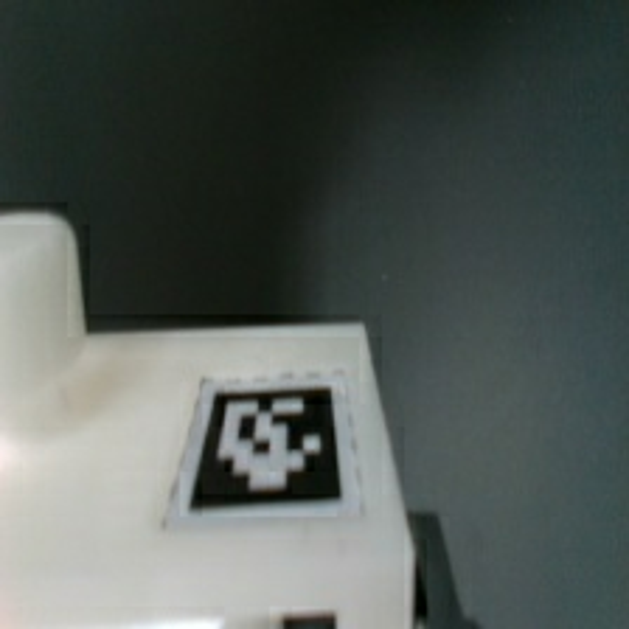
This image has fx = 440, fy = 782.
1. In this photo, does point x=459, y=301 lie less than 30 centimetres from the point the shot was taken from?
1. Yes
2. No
1
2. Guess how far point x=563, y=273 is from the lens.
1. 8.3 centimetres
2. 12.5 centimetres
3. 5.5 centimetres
2
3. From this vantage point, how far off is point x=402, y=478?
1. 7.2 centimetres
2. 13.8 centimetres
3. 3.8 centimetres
2
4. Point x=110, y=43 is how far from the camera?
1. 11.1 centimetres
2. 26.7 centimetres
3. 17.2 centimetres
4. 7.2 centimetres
1
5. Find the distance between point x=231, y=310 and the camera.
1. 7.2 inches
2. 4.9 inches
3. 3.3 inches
2
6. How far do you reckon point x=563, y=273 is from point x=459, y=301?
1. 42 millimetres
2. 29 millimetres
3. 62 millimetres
2
